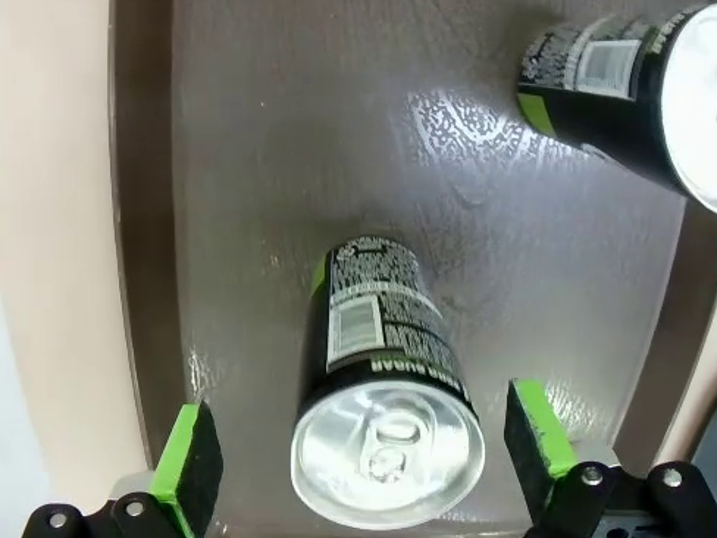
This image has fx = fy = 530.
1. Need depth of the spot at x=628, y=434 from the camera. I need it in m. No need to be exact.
approx. 0.28 m
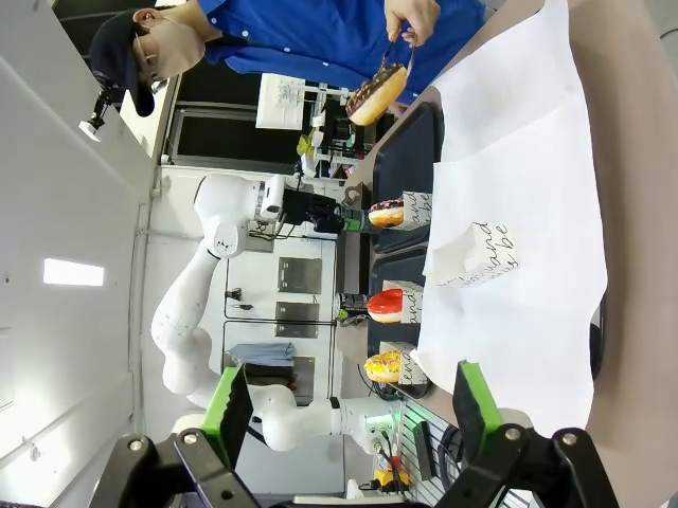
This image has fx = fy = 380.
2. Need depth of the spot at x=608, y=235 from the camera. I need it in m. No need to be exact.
approx. 0.28 m
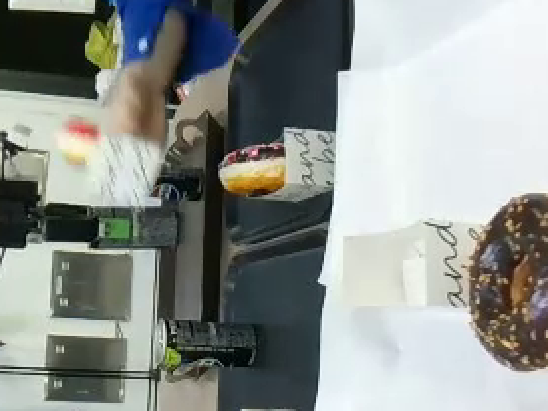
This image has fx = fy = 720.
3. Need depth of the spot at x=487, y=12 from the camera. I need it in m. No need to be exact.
approx. 0.45 m
